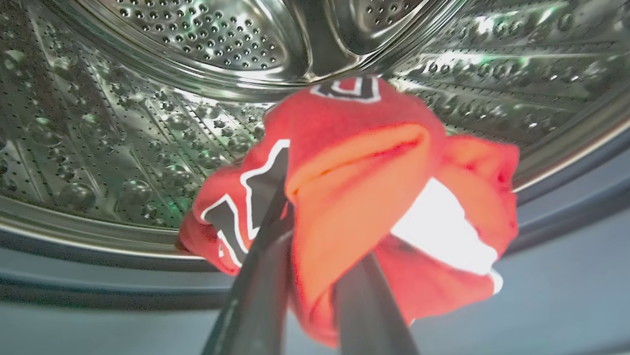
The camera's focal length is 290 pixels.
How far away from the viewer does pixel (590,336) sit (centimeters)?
13.7
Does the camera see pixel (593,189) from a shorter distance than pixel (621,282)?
No.
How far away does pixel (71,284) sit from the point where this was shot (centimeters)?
14.0
